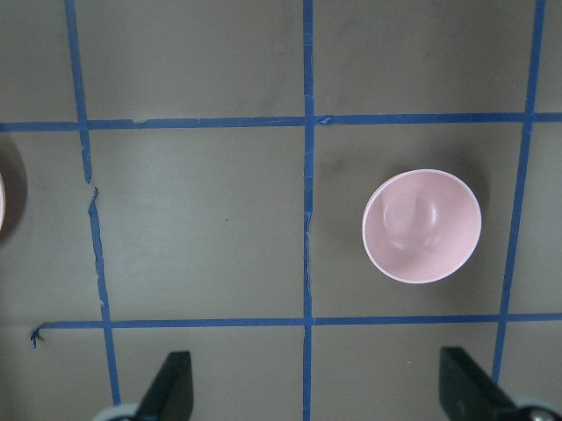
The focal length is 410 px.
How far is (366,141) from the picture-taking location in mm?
443

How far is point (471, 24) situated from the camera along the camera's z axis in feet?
1.358

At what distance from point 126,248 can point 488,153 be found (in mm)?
420

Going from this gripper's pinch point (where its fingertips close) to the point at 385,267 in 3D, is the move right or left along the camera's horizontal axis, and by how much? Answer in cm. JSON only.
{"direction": "right", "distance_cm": 9.6}

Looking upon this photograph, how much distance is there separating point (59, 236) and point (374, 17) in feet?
1.373

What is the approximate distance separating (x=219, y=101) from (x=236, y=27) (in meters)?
0.075

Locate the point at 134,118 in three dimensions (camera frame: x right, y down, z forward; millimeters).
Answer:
(-157, -100, 436)

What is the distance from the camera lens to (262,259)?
18.63 inches

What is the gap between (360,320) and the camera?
0.493 metres

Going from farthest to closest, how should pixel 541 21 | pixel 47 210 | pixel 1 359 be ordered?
pixel 1 359, pixel 47 210, pixel 541 21

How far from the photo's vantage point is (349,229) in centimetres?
46.7

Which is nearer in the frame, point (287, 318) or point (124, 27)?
point (124, 27)

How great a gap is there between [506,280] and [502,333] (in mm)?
70

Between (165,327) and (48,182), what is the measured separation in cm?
21.3

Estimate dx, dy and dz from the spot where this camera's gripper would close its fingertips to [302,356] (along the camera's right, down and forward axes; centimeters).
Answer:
(1.3, 12.1, 34.3)

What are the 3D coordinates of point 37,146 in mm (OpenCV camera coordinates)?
(-266, -72, 442)

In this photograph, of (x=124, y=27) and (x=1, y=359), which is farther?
(x=1, y=359)

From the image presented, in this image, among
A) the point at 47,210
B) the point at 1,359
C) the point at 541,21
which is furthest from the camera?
the point at 1,359

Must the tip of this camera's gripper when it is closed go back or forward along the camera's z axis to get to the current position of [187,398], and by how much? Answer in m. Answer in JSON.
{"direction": "back", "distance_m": 0.020}

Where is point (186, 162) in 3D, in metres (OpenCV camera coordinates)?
(-0.105, -0.054, 0.447)

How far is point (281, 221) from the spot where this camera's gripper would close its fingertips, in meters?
0.306

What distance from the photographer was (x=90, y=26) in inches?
16.29

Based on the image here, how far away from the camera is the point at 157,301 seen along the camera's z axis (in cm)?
48.6

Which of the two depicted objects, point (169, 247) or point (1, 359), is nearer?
point (169, 247)

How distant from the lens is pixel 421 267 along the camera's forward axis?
440 millimetres

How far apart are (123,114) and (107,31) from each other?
0.274 ft

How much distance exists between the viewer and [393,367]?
0.507 metres
